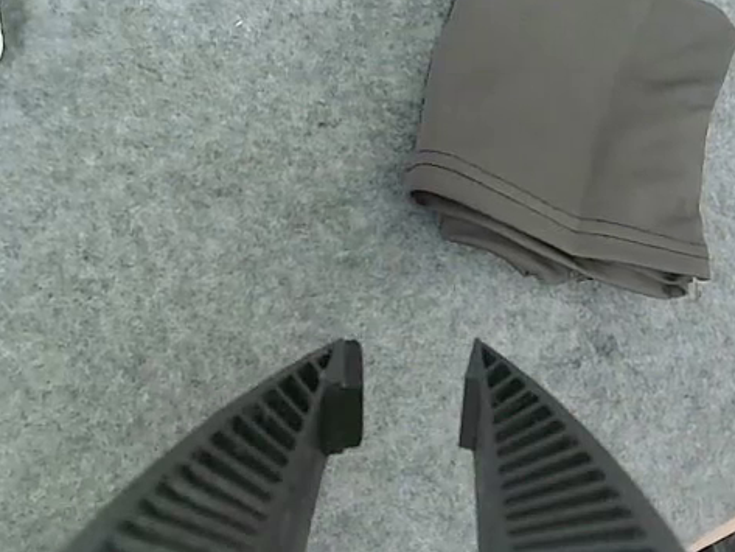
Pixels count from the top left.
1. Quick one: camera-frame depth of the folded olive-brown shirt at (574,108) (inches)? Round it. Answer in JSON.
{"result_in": 13}
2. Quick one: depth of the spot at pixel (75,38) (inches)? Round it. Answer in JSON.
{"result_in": 11}
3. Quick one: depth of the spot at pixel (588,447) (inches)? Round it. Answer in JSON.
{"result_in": 4}
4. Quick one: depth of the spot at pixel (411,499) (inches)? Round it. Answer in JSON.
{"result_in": 12}
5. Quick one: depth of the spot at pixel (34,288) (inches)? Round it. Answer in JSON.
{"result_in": 11}
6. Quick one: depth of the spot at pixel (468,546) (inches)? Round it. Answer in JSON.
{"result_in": 12}
